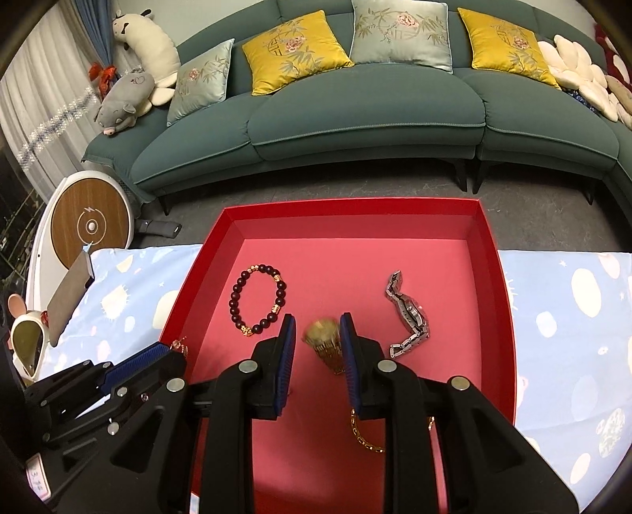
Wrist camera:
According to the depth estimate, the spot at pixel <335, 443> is thirteen centimetres from the camera.
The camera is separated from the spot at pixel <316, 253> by twenty-three centimetres.
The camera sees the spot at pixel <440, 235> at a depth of twenty centimetres.
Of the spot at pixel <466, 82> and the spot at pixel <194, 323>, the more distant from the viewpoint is the spot at pixel <466, 82>.
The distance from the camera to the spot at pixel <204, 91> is eighty-five centimetres.
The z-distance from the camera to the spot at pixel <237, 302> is twenty-two centimetres.
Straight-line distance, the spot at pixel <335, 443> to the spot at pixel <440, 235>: nineteen centimetres.
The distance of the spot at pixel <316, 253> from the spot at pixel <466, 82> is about seventy-eight centimetres.
